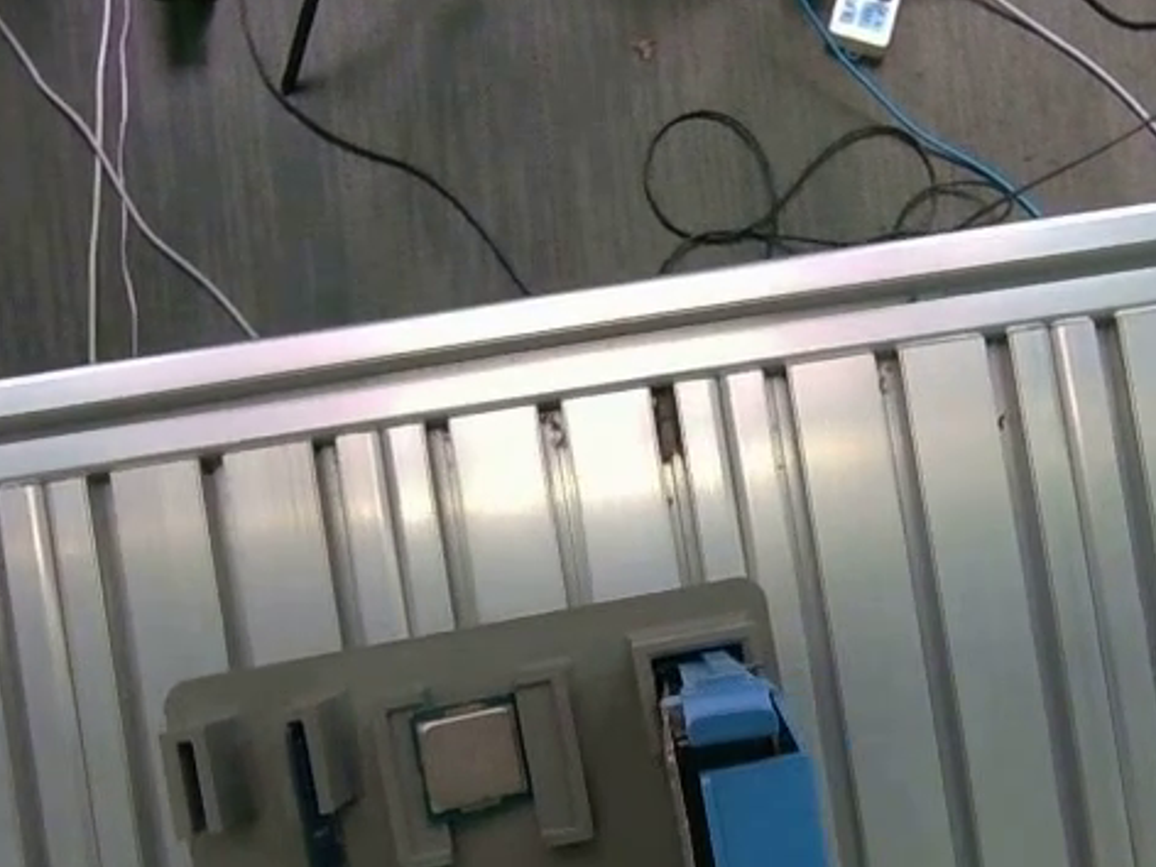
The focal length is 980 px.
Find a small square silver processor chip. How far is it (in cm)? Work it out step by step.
Pixel: (471, 760)
Edges: (421, 766), (520, 749)
Size in pixels = √((520 − 421)² + (766 − 749)²) = 100 px
True size ≈ 3.2 cm
Distance from the camera = focal length × true size / size in pixels = 980 × 3.2 / 100 = 31.4 cm
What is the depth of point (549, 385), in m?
0.340
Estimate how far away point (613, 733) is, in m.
0.327
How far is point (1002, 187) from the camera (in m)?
1.208
